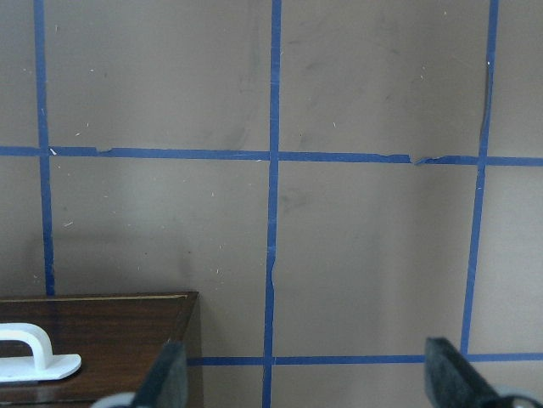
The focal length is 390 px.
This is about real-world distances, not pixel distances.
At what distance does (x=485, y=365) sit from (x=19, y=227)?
1.865ft

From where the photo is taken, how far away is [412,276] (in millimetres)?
462

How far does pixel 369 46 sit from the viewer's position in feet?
1.39

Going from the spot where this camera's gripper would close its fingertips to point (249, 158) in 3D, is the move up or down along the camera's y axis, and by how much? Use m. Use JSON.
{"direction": "up", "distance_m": 0.109}

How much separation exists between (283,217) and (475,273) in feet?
0.79

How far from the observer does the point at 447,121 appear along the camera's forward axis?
441mm

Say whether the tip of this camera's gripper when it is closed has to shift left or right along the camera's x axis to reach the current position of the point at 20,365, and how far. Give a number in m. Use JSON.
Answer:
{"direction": "left", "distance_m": 0.199}

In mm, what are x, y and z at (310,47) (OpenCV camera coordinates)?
(41, -169, 421)

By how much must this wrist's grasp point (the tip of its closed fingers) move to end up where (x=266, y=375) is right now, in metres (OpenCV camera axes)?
(-0.019, 0.143, 0.306)

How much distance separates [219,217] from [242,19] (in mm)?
211

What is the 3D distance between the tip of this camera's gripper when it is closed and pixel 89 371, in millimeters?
214

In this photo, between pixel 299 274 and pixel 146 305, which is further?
pixel 299 274

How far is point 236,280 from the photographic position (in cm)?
45.0

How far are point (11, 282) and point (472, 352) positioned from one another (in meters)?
0.54

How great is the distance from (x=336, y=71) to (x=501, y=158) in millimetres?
214

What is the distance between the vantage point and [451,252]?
18.17 inches

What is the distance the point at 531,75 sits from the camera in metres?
0.44

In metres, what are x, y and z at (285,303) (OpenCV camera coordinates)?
(0.015, 0.113, 0.457)

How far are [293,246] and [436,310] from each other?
0.626 feet

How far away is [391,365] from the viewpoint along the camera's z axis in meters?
0.48

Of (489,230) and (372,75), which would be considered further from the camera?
(489,230)

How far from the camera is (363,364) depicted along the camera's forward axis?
47.3 centimetres

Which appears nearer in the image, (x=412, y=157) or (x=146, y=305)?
(x=146, y=305)

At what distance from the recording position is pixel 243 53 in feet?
1.37

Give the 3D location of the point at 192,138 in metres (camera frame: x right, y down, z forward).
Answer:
(-0.087, -0.072, 0.426)
